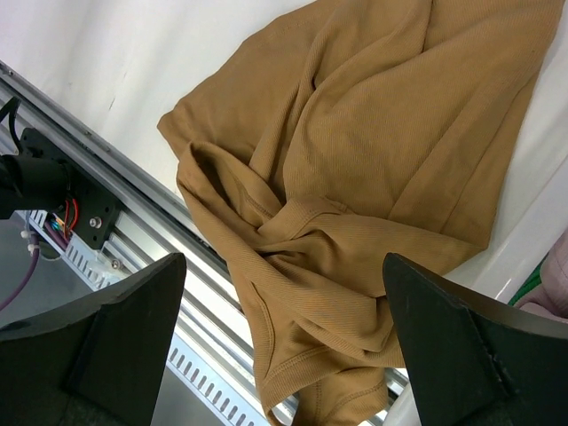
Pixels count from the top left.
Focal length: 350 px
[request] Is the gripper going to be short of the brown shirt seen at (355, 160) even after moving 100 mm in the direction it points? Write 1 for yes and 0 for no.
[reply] 1
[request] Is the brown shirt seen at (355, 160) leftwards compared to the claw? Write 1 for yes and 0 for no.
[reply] 0
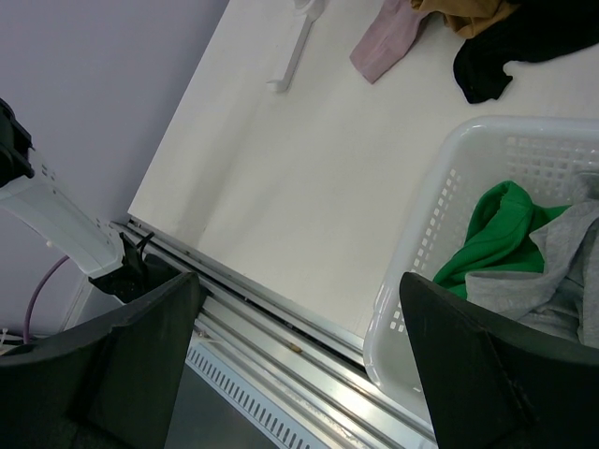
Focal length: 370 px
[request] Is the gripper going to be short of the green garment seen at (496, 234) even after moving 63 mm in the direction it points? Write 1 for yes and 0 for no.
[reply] 1
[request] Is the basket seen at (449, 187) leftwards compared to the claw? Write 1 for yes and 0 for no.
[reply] 0
